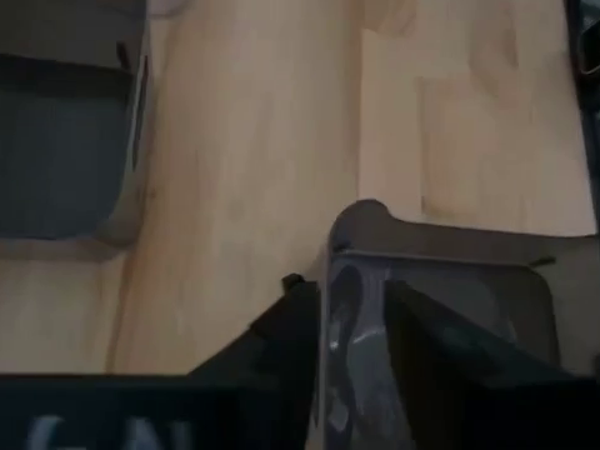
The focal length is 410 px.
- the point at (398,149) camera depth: 30.2cm.
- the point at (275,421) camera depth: 4.7cm.
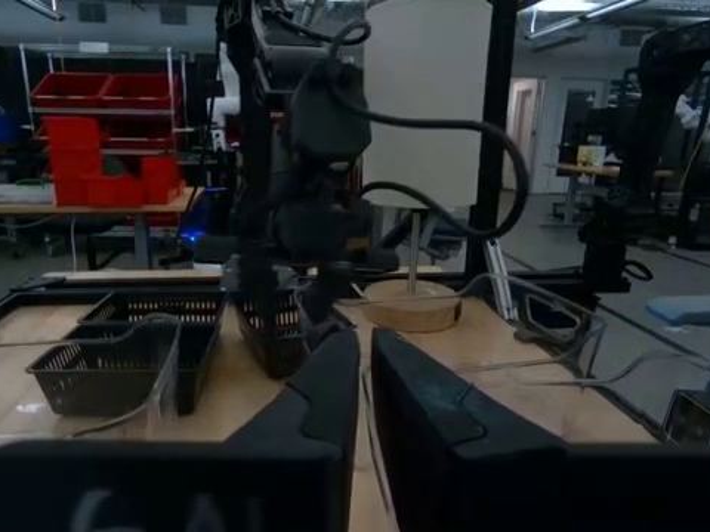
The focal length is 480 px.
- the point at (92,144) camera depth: 222.2cm.
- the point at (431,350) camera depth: 62.0cm.
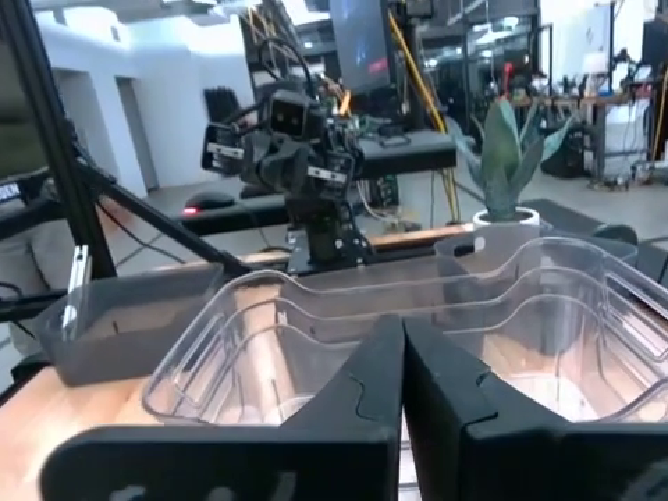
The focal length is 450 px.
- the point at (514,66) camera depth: 463.4cm.
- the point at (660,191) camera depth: 376.6cm.
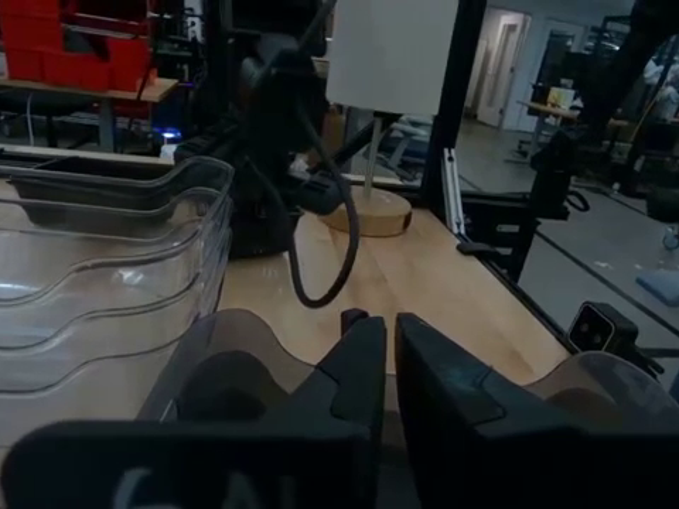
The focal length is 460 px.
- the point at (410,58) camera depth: 60.5cm.
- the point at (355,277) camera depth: 53.7cm.
